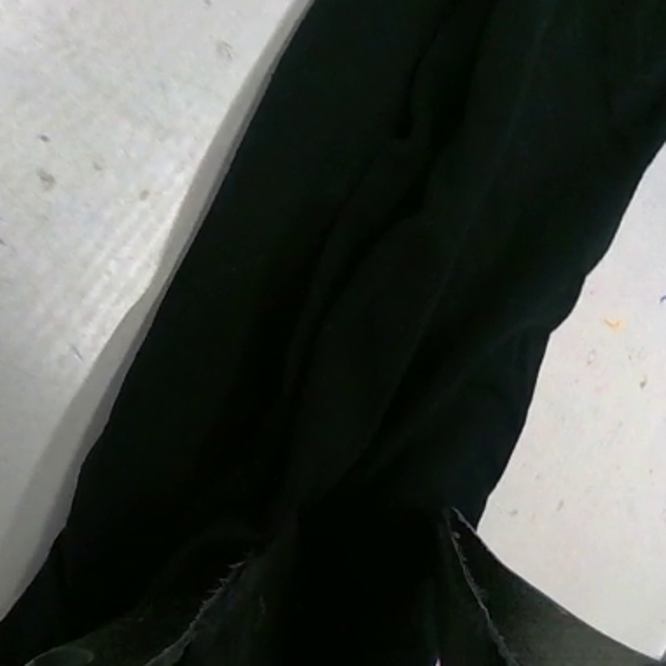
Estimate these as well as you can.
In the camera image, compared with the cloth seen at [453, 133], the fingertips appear lower.
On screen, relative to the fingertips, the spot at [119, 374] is higher.
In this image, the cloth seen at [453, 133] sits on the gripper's right.
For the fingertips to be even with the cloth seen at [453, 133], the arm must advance 68 millimeters.
